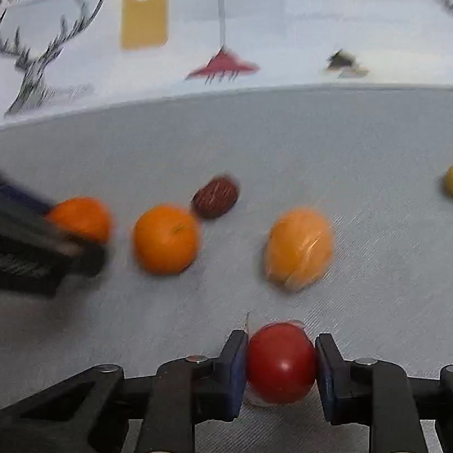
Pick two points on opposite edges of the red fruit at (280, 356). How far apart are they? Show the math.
Physical size: about 2.7 cm
Endpoints: (278, 322), (284, 404)
Size in the image = sqrt((284 - 278)^2 + (404 - 322)^2) = 82 px
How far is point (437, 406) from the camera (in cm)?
8.9
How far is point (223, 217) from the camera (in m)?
0.251
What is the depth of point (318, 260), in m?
0.203
